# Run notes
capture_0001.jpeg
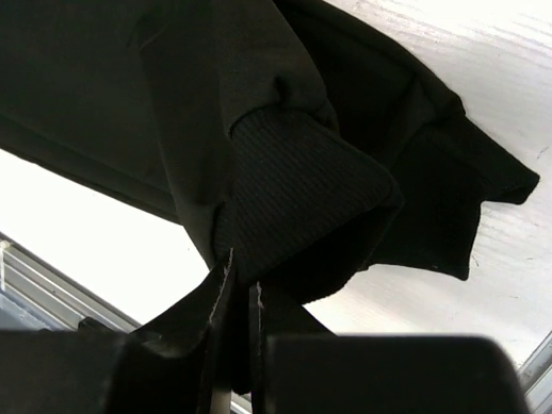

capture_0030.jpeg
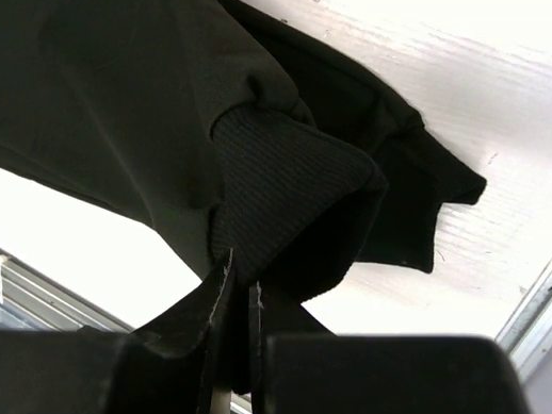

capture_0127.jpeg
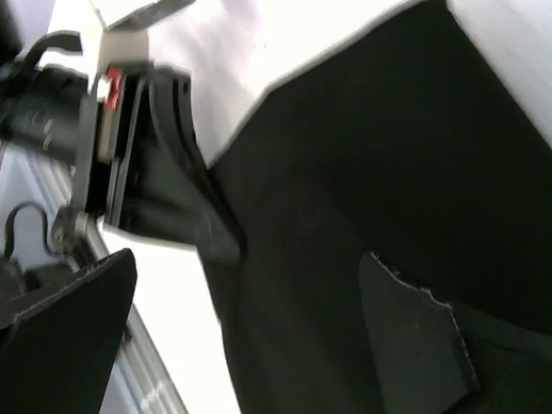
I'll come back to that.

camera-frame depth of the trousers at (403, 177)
8.5 in

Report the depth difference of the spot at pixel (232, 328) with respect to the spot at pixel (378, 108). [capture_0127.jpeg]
2.8 in

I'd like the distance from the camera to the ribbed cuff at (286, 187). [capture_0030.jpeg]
5.8 in

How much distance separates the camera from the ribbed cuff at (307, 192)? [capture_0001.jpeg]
5.2 in

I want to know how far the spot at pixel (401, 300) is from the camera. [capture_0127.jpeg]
4.3 in

